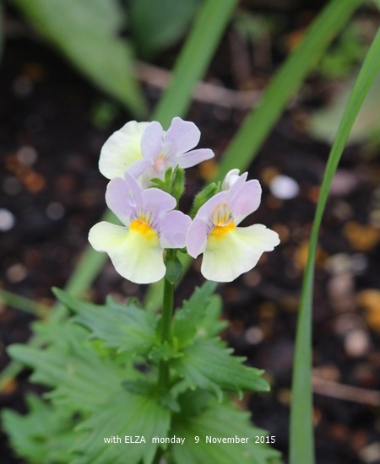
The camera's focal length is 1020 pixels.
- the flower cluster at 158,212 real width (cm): 3.8
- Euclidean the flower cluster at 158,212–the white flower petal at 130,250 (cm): 0.9
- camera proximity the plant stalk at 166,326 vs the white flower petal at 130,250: white flower petal
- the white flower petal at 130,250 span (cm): 1.7
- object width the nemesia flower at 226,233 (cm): 1.8
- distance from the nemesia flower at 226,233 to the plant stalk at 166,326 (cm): 3.5
